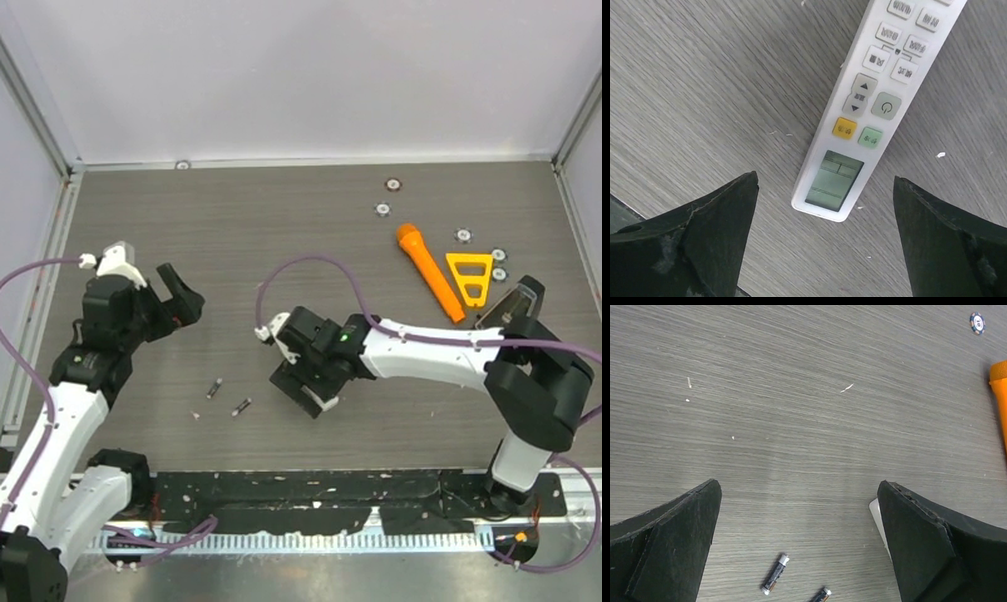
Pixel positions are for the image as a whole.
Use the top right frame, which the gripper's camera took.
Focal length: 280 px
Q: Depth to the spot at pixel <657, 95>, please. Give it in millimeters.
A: 158 millimeters
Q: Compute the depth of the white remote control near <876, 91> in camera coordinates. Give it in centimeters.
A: 12.6 centimeters
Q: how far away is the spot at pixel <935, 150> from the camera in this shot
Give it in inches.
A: 6.4 inches
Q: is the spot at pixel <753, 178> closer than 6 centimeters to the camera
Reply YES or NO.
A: NO
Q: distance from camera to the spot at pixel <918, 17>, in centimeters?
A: 11.0 centimeters
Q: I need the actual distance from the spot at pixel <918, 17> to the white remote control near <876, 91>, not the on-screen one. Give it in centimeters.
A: 3.4 centimeters
